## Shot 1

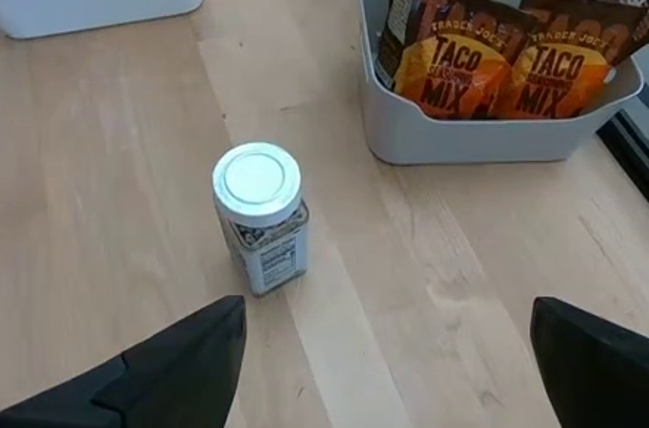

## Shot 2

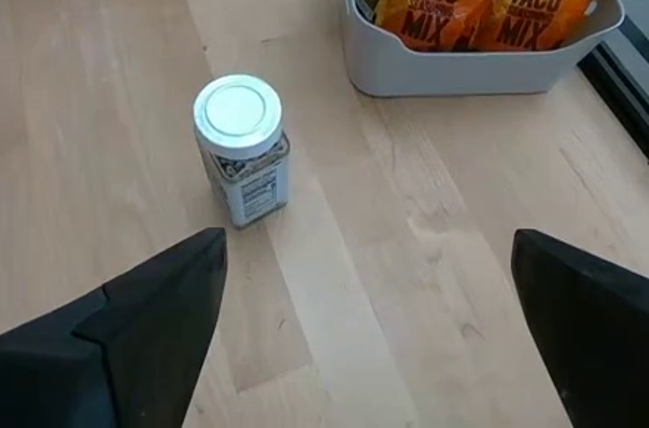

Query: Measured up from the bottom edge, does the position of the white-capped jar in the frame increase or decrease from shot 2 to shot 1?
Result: decrease
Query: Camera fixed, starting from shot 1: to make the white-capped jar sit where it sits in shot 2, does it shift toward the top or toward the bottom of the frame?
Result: toward the top
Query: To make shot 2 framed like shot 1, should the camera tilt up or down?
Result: up
